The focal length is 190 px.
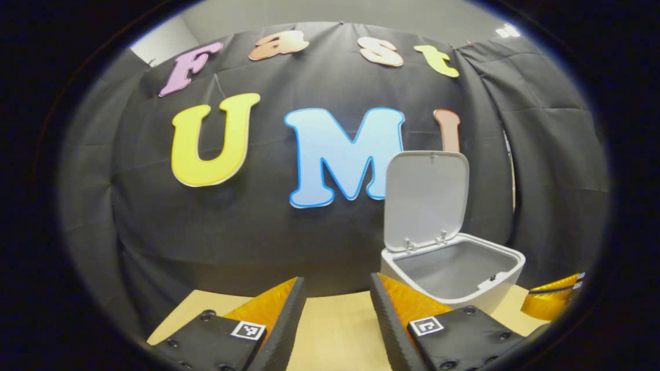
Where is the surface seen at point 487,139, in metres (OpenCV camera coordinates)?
(0.731, -0.261, 0.611)

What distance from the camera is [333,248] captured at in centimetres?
52.2

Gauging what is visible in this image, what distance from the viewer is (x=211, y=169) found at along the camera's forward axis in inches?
19.29

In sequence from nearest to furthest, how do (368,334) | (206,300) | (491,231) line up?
(368,334), (206,300), (491,231)

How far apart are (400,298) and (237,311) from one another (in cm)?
9.8

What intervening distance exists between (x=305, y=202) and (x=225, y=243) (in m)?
0.305

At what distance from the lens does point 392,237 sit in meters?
0.328

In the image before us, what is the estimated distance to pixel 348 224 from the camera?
52.3 centimetres

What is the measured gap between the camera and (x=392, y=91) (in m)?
0.570

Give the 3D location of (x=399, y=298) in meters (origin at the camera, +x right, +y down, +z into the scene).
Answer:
(0.043, 0.079, 0.088)

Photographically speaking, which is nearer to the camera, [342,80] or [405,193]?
[405,193]

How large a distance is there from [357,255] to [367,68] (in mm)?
762

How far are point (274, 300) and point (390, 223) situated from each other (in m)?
0.276

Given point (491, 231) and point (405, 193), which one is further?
point (491, 231)

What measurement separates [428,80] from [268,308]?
0.922 metres

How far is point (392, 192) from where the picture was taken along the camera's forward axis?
1.046 feet

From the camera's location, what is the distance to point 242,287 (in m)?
0.488

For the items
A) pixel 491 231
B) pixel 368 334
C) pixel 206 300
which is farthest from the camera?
pixel 491 231

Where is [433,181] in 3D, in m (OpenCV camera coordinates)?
(0.207, -0.012, 0.332)

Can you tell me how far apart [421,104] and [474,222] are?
0.577 meters

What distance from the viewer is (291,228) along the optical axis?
0.517m

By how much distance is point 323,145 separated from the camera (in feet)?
1.742
